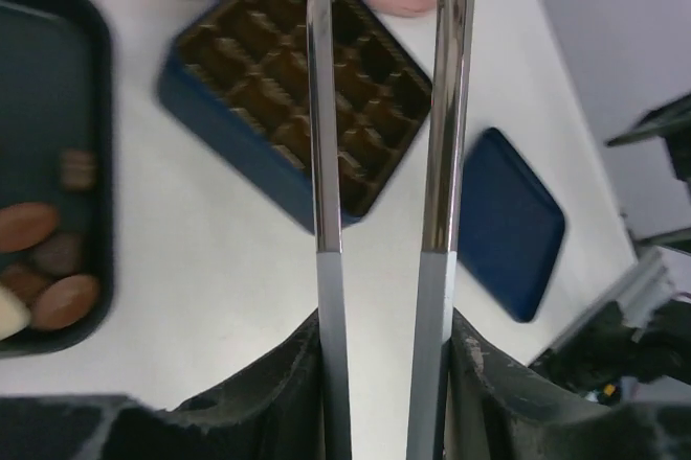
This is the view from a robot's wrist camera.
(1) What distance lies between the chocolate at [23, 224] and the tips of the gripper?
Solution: 24.3 cm
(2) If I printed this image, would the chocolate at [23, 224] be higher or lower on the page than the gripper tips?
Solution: higher
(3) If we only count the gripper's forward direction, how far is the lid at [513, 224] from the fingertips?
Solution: 30.1 cm
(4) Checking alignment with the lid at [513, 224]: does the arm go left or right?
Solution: right
